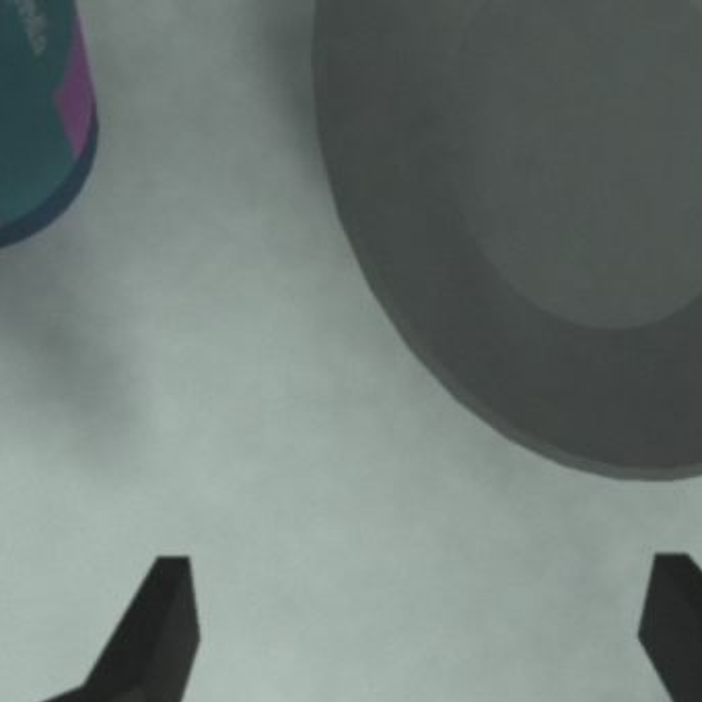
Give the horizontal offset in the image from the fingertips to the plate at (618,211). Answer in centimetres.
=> right: 5.6 cm
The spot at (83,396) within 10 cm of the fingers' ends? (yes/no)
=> yes
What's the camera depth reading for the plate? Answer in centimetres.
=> ~16.4 cm
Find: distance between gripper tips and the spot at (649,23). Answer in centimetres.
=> ~15.6 cm
